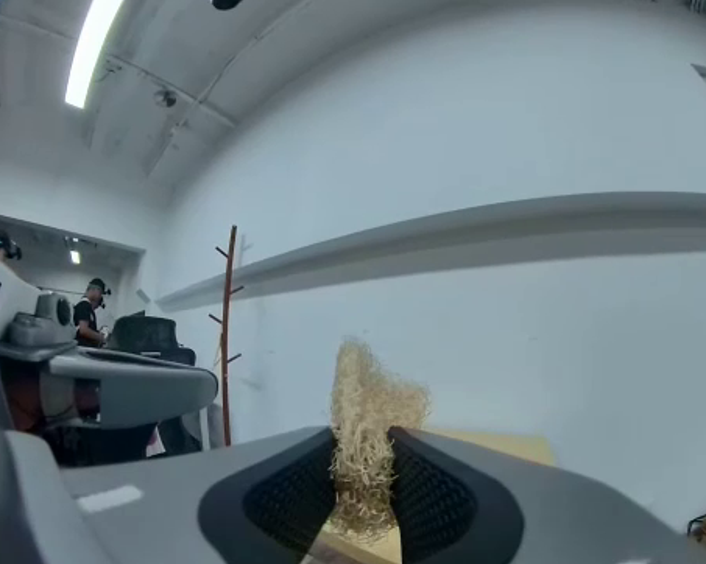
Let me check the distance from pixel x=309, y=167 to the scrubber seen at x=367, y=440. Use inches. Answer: About 50.0 in apart.
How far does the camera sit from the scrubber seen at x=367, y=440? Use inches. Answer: Depth: 3.2 in.
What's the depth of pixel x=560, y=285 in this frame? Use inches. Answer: It's 23.5 in away.
